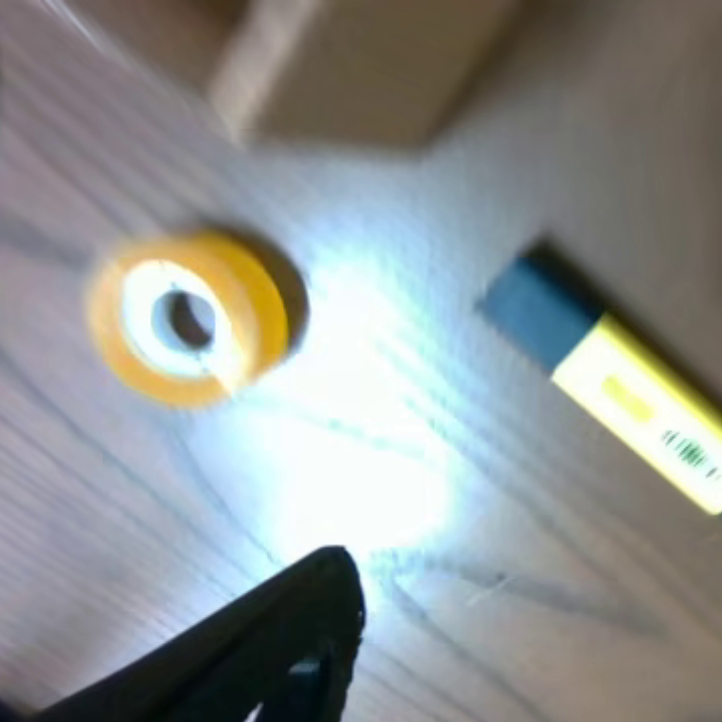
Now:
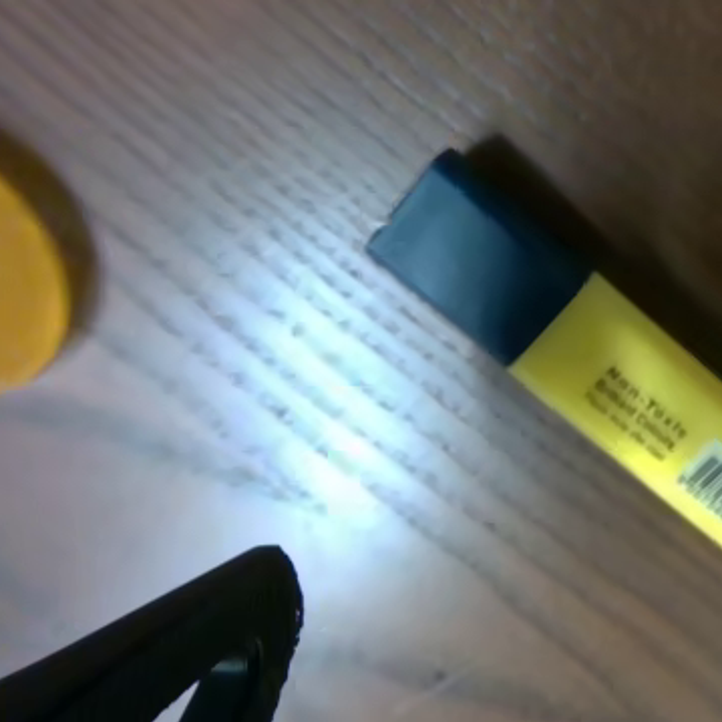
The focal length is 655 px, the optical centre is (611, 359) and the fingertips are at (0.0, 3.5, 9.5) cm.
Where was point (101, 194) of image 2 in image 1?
[314, 272]
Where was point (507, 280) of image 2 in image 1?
[553, 325]
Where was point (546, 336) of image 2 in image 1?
[572, 356]
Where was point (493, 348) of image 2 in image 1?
[541, 364]
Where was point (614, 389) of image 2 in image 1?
[611, 388]
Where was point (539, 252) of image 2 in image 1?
[573, 309]
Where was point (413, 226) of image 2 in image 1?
[502, 296]
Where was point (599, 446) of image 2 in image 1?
[602, 423]
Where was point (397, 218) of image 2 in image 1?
[492, 293]
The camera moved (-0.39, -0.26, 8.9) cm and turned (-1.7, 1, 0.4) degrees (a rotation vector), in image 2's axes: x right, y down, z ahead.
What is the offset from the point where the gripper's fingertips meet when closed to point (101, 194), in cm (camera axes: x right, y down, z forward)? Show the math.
Match in image 1: (314, 272)
Lens distortion: small
Corrected for the turn = (314, 272) rotated by (1.7, -1, -0.4) degrees = (298, 253)
Parallax in x = 298 − 101 = 197 px
Pixels from centre = 298 − 611 = -313 px
Depth = (focal length × move right − pixels from centre × move ahead) / parallax = (655 × (-0.39) − (-313) × 8.9) / 197 = (-255.45 − (-2785.7)) / 197 = 2530.25 / 197 = 12.8 cm
Right of the camera ≈ -10.1 cm
Down from the camera ≈ -3.3 cm
Offset = (right, down, depth) − fingertips = (-10.1, -3.3, 12.8) − (0.0, 3.5, 9.5) = (-10.1, -6.8, 3.3) cm
Is that point where the fingertips would close? no
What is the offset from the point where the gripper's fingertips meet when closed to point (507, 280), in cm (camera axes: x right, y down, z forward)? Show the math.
Match in image 1: (553, 325)
Lens distortion: small
Corrected for the turn = (553, 325) rotated by (1.7, -1, -0.4) degrees = (541, 306)
Parallax in x = 541 − 507 = 34 px
Pixels from centre = 541 − 611 = -70 px
Depth = (focal length × move right − pixels from centre × move ahead) / parallax = (655 × (-0.39) − (-70) × 8.9) / 34 = (-255.45 − (-623)) / 34 = 367.55 / 34 = 10.8 cm
Right of the camera = (x − centre x) × depth / focal length = (507 − 611) × 10.8 / 655 = -1.7 cm
Down from the camera = (y − centre y) × depth / focal length = (280 − 359) × 10.8 / 655 = -1.3 cm
Offset = (right, down, depth) − fingertips = (-1.7, -1.3, 10.8) − (0.0, 3.5, 9.5) = (-1.7, -4.8, 1.3) cm
Is that point where the fingertips would close? no
